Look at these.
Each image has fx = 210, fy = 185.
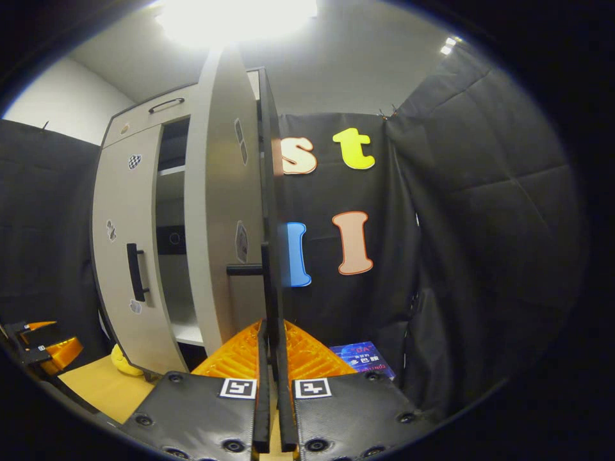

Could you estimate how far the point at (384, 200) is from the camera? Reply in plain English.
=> Roughly 0.97 metres.
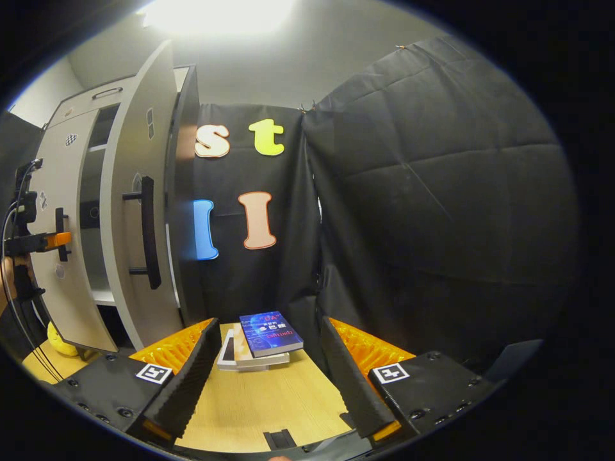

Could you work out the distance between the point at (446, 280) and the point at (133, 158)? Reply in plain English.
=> Looks like 0.74 metres.
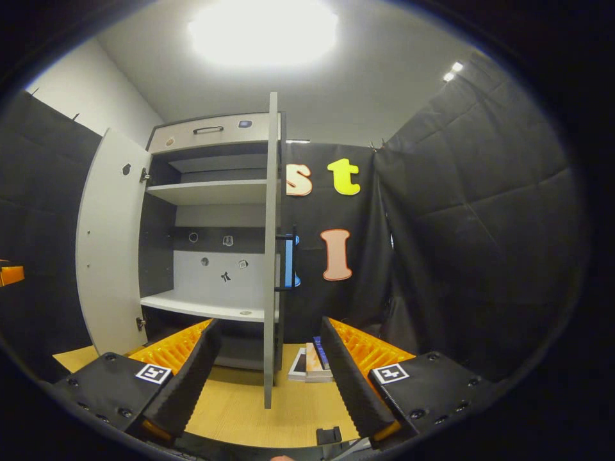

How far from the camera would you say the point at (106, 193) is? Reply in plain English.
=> 0.36 metres or so.
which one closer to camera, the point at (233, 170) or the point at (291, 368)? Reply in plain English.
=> The point at (291, 368), I think.
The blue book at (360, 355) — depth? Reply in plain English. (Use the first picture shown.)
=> The blue book at (360, 355) sits about 0.59 metres away.
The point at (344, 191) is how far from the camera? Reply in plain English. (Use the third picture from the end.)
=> 0.97 metres or so.
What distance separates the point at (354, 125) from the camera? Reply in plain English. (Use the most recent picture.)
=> Approximately 1.52 metres.
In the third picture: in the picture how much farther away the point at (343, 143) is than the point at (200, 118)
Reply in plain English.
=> 0.92 metres farther.
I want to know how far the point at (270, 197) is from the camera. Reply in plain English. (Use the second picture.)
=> Maybe 1.05 metres.
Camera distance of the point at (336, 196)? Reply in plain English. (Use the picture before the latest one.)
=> I'd say 0.92 metres.
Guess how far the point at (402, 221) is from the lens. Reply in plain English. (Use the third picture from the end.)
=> I'd say 0.93 metres.
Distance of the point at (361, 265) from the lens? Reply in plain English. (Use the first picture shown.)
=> About 0.95 metres.
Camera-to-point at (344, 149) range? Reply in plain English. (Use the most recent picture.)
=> About 1.29 metres from the camera.
